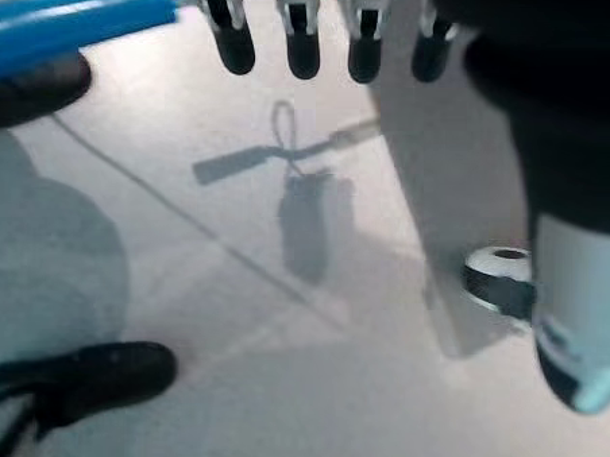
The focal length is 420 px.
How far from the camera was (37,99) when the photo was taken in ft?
1.476

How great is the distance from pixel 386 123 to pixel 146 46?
294mm

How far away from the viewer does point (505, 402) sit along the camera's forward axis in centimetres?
63.5

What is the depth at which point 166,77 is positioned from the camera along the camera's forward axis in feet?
1.606

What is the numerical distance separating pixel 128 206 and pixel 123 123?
9.3 cm

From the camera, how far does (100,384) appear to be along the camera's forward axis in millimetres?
471

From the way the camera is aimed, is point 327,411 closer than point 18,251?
No

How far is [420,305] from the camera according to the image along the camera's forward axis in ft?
1.910

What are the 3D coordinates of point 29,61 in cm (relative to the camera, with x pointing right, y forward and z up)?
(-10.2, 16.6, 6.2)

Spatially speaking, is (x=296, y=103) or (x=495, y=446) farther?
(x=495, y=446)

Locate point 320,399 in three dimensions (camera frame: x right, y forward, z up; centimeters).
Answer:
(2.1, 56.8, -22.8)

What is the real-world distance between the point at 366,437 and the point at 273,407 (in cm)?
14.3

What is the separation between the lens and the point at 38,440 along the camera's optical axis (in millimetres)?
416

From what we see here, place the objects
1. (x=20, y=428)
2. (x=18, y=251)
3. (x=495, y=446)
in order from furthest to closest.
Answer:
(x=495, y=446), (x=18, y=251), (x=20, y=428)

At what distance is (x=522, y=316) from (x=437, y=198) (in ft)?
0.628

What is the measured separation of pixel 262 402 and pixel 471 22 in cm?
55.5

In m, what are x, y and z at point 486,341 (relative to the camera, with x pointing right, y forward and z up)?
(0.271, 0.614, -0.170)

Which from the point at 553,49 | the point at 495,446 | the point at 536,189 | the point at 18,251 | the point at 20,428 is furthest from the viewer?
the point at 495,446

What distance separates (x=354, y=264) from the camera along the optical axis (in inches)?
21.84

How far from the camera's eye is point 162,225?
50.4cm

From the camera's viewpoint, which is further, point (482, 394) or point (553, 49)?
point (482, 394)

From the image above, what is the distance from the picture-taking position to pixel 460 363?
0.608 metres

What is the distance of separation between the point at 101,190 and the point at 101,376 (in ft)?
0.655
